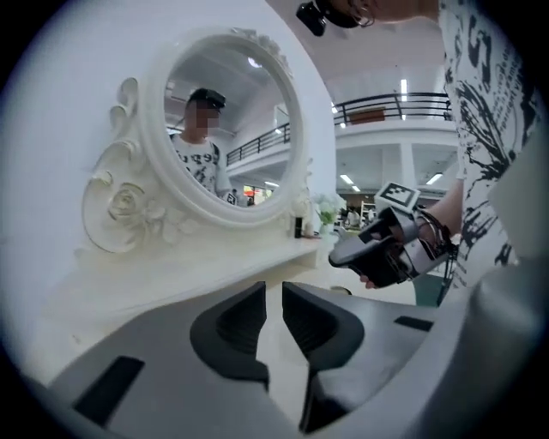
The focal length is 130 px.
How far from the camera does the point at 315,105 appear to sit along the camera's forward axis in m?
0.610

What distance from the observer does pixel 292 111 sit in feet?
1.502

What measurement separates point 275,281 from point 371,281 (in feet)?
0.758

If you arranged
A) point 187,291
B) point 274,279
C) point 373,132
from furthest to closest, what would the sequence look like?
point 373,132
point 274,279
point 187,291

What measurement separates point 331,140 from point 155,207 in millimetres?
1164

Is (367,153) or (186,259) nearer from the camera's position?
(186,259)

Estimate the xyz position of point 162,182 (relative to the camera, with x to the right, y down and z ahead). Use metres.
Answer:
(-0.193, -0.065, 0.177)

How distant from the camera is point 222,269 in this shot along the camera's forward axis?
196 millimetres

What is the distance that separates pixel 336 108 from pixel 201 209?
4.126 meters

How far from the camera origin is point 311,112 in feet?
1.861

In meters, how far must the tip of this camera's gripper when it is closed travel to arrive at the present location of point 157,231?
0.230

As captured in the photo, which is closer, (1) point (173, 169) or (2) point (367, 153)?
(1) point (173, 169)

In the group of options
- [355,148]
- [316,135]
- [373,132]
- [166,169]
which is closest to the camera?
[166,169]

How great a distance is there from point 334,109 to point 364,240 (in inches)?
160.76

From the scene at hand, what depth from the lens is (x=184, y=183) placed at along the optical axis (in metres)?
0.200

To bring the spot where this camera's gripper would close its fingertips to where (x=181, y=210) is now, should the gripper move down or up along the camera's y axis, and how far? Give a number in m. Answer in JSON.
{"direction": "up", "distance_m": 0.071}

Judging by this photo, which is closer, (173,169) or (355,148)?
(173,169)

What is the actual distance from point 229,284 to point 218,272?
3.1 centimetres

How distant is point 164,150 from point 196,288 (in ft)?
0.757

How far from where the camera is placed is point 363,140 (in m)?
2.207

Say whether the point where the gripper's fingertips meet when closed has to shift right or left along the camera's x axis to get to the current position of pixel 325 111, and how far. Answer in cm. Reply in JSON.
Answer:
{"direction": "right", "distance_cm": 38.1}

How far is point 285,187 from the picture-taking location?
45.0 cm

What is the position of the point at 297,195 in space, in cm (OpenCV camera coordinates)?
(8.4, -8.9, 47.4)

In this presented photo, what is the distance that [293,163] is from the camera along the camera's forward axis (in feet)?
1.582

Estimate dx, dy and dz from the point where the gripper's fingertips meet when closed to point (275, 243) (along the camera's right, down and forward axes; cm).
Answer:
(-0.5, 2.0, 29.3)

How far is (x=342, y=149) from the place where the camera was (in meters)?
2.604

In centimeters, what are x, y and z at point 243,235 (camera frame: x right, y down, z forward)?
(-8.0, 4.0, 32.1)
